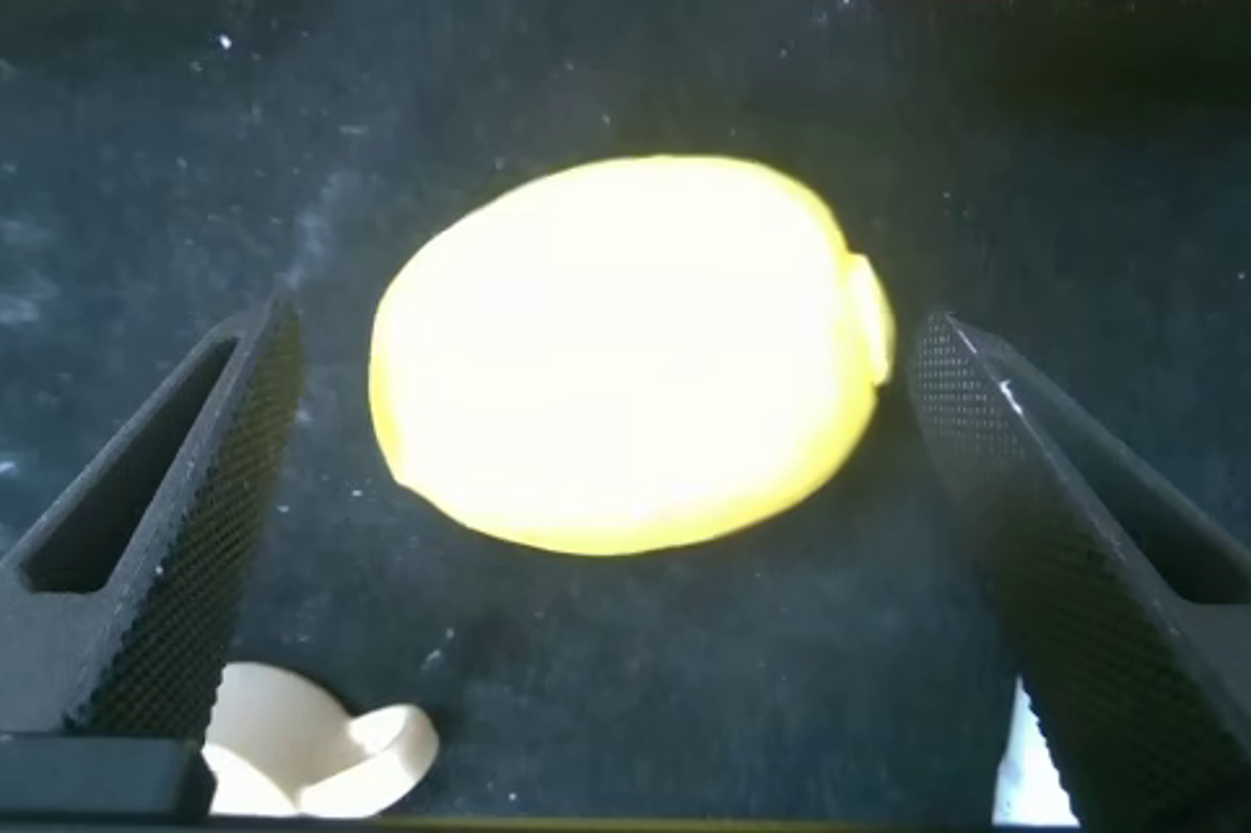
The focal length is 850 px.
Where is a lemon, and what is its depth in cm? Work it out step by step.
Location: (621, 460)
Endpoints: (372, 355), (891, 355)
Apparent span = 891 - 372 = 519 px
Actual span: about 7.6 cm
Depth = focal length * actual span / apparent span = 850 * 7.6 / 519 = 12.4 cm
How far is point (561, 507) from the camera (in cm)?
12.2
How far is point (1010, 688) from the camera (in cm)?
16.3
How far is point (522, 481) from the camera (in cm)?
12.2
